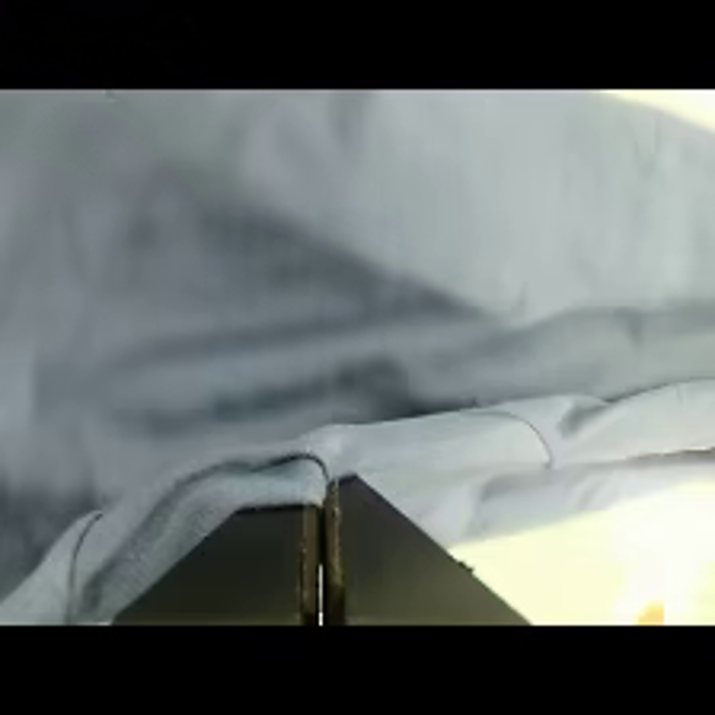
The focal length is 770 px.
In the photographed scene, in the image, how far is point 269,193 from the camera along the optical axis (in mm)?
247

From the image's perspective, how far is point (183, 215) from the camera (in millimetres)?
233

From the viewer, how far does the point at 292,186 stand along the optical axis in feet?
0.822

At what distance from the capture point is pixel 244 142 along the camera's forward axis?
0.237 metres

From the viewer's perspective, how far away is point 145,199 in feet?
0.740

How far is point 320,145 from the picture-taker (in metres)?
0.252

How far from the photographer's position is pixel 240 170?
240 mm

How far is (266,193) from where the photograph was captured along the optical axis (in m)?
0.246

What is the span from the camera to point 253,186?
0.798 ft
